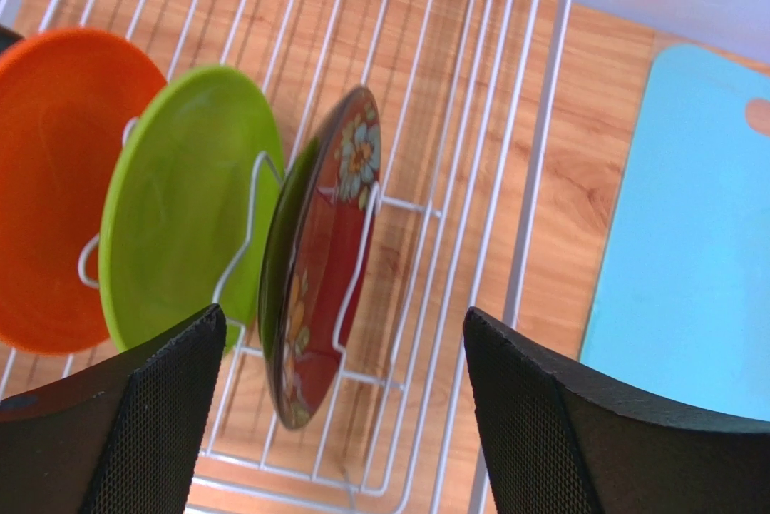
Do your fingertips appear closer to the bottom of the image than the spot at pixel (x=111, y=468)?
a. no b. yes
a. no

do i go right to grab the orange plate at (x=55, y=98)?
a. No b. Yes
a. No

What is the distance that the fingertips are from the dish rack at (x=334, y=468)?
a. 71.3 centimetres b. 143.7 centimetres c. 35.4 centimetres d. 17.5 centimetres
d. 17.5 centimetres

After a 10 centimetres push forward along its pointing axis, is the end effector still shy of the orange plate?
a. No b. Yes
a. No

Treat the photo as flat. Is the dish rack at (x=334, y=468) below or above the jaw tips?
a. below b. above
a. below

